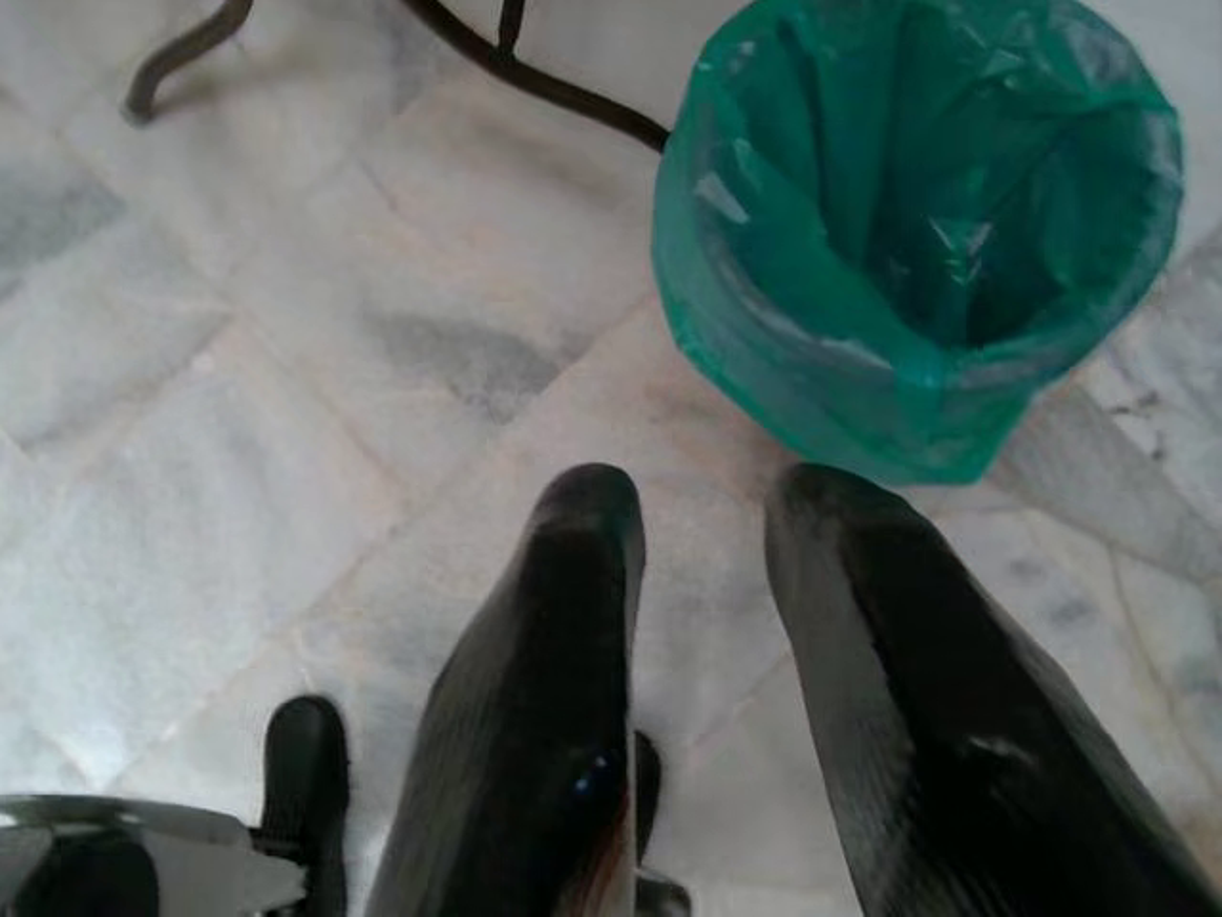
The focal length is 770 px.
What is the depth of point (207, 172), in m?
0.788
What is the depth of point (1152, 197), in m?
0.425
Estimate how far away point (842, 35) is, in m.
0.454
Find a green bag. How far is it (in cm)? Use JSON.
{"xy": [919, 195], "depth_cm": 54.4}
